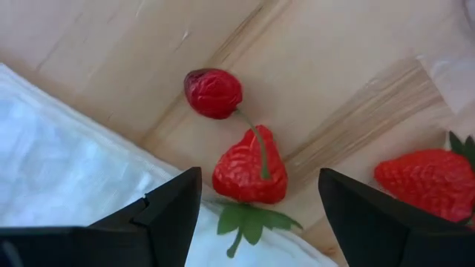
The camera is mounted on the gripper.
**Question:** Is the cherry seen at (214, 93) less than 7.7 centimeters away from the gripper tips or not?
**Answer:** Yes

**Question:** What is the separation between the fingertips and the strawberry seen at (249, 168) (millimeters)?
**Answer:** 11 millimeters

